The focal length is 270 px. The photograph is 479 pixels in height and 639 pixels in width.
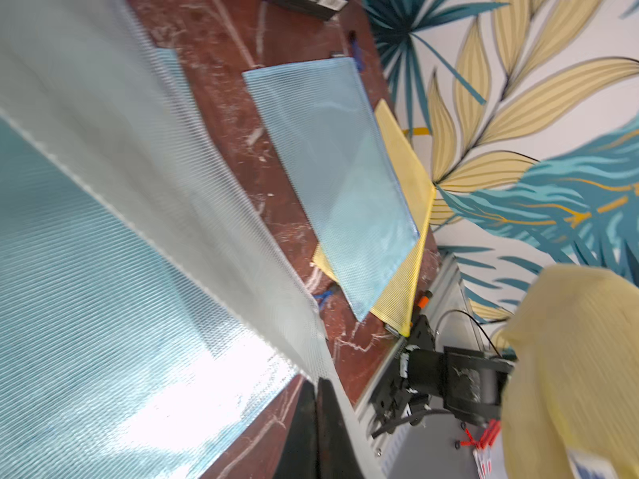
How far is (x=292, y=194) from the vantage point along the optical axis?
1.120 ft

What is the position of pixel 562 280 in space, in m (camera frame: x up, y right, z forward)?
(-0.025, 0.155, 0.173)

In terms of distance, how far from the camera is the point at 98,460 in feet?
0.63

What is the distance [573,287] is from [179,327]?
29.1 cm

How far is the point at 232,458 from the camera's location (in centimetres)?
25.7

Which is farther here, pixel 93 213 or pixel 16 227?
pixel 93 213

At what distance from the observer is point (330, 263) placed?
14.68 inches

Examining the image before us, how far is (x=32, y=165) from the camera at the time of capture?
0.18 m

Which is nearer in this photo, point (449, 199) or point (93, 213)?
point (93, 213)

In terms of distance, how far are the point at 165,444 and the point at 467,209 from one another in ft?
2.12

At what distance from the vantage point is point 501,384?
1.180 feet

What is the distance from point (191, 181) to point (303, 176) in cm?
14.6

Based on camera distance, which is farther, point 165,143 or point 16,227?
point 165,143

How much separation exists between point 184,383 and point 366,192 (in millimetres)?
349

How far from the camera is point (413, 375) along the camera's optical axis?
43.4cm

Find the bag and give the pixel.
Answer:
(99, 145)

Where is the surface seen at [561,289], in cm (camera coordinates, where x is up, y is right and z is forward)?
(-2.9, 15.1, 17.0)

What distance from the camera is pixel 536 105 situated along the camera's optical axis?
0.46 meters
